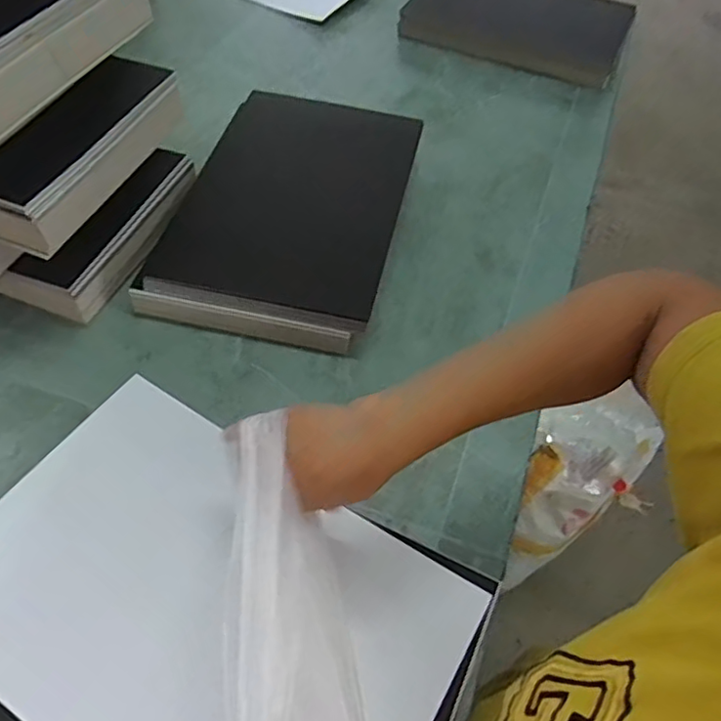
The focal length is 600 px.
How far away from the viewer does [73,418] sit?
613mm

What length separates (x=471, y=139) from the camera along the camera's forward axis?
35.58 inches

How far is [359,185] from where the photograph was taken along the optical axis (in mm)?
836

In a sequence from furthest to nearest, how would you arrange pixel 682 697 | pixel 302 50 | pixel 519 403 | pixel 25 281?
pixel 302 50, pixel 25 281, pixel 519 403, pixel 682 697

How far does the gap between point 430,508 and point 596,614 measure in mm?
981

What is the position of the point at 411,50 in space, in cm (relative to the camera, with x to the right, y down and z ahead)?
(9.0, -54.3, 105.5)

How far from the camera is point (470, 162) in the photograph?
2.897ft

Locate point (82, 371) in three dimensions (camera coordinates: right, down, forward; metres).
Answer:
(-0.299, 0.012, 0.648)

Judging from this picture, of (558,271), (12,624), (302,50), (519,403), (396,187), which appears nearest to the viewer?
(519,403)

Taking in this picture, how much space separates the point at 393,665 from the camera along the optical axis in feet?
1.455

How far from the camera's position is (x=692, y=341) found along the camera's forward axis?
330mm

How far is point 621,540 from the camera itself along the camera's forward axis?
1.344 m

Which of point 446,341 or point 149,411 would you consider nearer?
point 149,411

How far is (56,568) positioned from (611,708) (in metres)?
0.421

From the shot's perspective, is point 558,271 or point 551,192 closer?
point 558,271

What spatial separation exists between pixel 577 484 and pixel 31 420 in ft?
2.922

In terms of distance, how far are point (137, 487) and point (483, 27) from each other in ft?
3.341

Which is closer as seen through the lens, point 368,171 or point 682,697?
point 682,697

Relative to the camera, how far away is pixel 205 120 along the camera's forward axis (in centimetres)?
96.2

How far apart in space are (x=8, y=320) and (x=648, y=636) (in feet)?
2.299

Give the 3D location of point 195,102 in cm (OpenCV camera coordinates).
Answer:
(-26.8, -42.1, 98.3)

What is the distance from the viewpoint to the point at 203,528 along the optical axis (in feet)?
1.645

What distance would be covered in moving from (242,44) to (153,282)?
0.588 m
